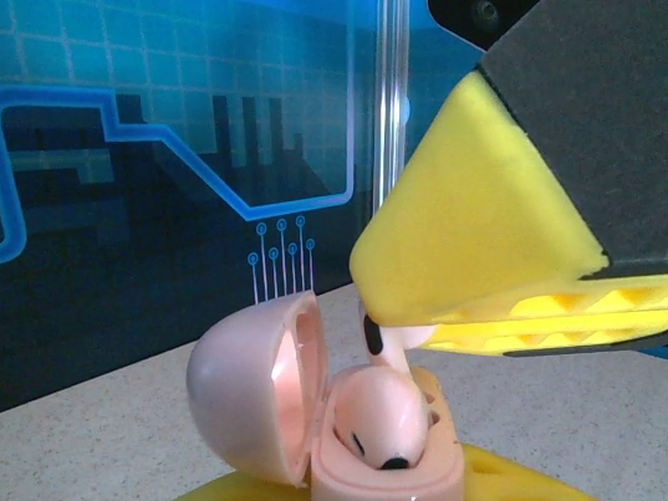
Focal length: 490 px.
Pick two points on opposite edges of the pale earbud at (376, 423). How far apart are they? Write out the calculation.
Real span ≈ 1.4 cm
Endpoints: (367, 465), (389, 366)
Span in pixels = √((389 - 367)² + (465 - 366)²) = 101 px
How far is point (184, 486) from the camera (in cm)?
37.4
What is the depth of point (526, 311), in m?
0.077
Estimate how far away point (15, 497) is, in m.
0.359
